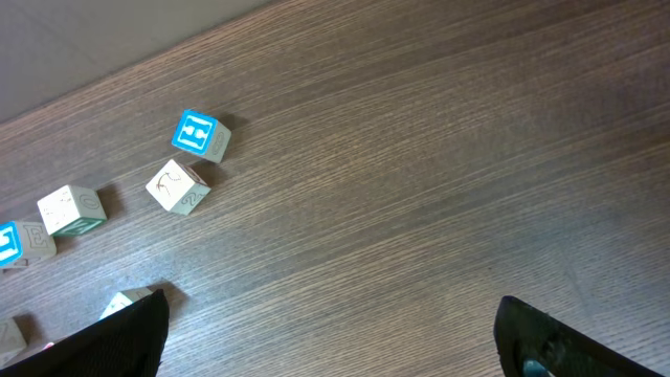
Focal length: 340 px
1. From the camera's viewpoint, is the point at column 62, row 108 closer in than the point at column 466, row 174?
nope
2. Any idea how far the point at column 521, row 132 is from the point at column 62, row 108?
about 16.2 inches
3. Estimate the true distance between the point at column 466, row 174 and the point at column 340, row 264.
about 4.8 inches
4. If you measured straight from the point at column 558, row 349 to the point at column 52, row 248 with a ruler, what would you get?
about 14.3 inches
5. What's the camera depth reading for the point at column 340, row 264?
about 10.5 inches
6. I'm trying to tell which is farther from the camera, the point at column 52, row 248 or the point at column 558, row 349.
the point at column 52, row 248
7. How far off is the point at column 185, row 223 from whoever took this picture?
about 11.2 inches
